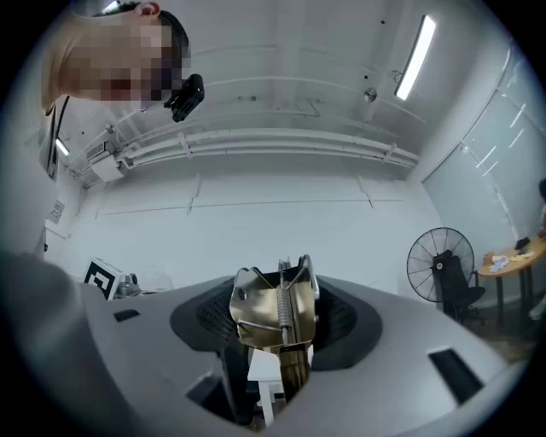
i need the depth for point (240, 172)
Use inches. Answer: 67.7 inches
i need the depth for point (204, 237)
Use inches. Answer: 49.8 inches
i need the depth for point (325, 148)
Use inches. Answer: 57.1 inches
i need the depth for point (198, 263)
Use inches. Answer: 44.8 inches
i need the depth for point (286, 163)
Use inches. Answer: 72.9 inches
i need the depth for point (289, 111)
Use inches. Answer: 59.0 inches
